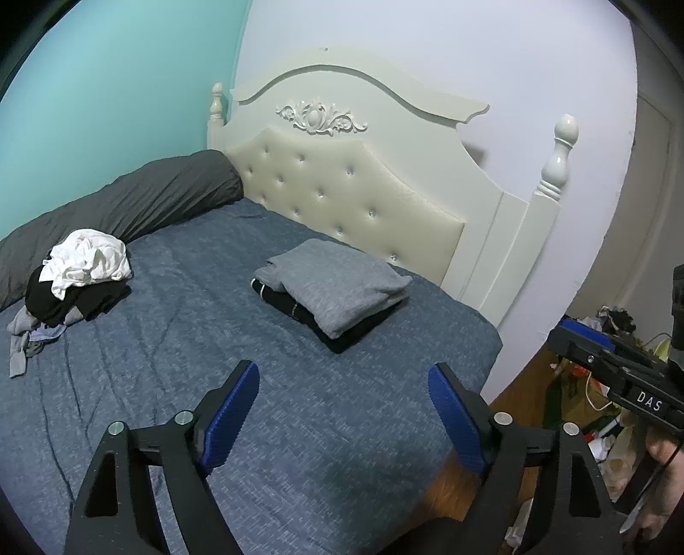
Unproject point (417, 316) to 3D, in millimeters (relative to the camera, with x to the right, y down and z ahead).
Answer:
(180, 69, 605)

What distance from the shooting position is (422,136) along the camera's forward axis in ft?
1.826

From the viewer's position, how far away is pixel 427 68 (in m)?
0.516

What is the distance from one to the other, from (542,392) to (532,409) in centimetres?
16.0

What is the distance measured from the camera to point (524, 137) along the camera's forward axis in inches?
18.17

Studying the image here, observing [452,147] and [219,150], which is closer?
[452,147]

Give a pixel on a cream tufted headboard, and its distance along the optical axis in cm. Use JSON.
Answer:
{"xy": [351, 188], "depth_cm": 73.4}

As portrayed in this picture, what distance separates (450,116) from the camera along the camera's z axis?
47.7cm

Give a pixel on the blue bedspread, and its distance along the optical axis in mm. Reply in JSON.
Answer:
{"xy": [192, 341], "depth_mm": 484}

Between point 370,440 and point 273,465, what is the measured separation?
0.157 metres

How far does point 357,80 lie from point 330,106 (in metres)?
0.124

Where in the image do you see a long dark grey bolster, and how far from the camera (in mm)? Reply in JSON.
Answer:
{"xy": [128, 200], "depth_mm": 681}

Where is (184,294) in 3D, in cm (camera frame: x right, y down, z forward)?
(-40.6, 2.0, 59.3)

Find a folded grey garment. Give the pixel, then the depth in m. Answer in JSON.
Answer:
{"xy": [337, 290], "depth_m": 0.495}

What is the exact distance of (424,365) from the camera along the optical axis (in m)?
0.495

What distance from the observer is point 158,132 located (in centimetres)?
86.0

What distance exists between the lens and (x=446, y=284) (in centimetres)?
69.4

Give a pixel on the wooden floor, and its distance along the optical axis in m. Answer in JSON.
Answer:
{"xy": [526, 388], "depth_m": 1.124}

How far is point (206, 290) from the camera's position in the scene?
61.8 cm

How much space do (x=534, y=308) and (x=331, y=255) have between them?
0.601 m

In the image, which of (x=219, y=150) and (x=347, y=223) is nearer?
(x=347, y=223)

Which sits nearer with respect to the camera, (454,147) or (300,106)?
(454,147)
